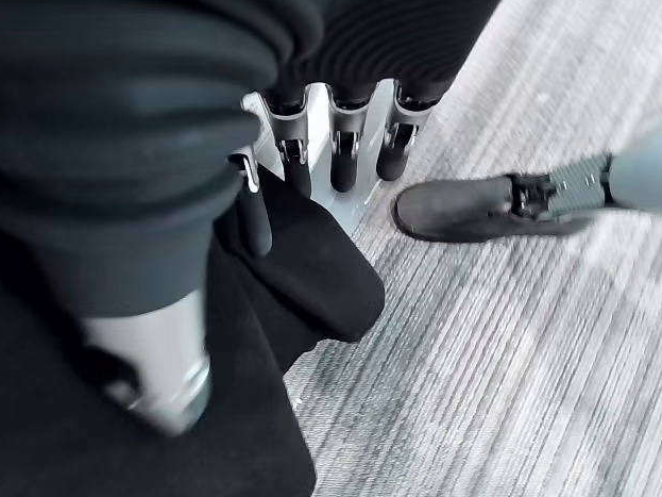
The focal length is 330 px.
depth from camera for the spot at pixel (443, 89)
Give it in inches. A rough figure will do. Number only. Answer: 4
Farther one, the spot at pixel (306, 460) or the spot at pixel (217, 201)? Answer: spot at pixel (306, 460)
Quick one: the spot at pixel (120, 436) nearer the lens than the spot at pixel (155, 229)? Write 1 for yes and 0 for no. Answer: 0
